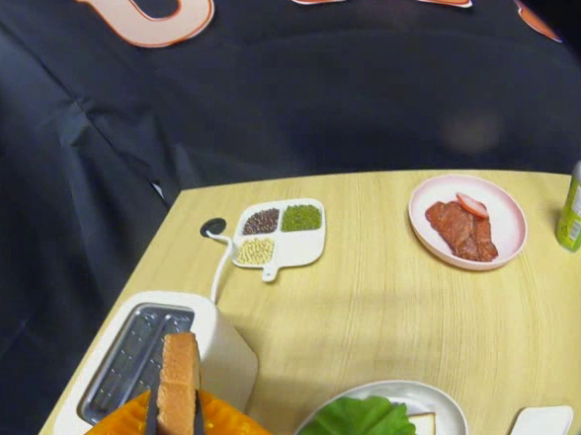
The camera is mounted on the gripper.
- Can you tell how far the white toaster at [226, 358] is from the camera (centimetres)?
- ~27.6 cm
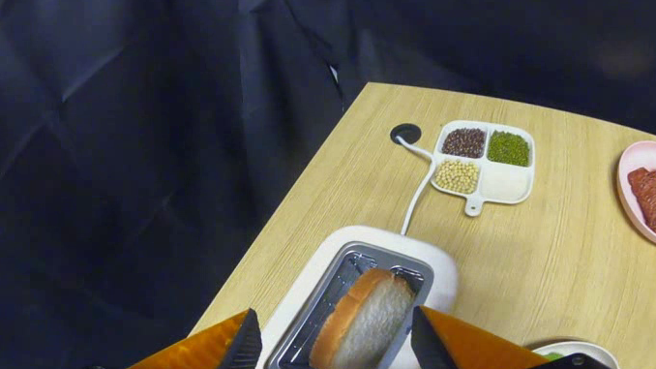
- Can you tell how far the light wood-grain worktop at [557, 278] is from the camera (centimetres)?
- ~30.7 cm
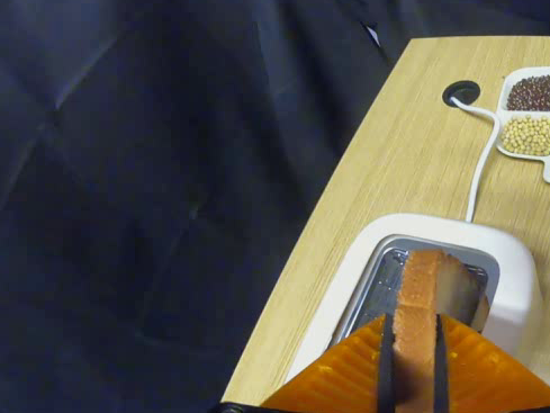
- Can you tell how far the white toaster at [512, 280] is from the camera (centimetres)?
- ~15.8 cm
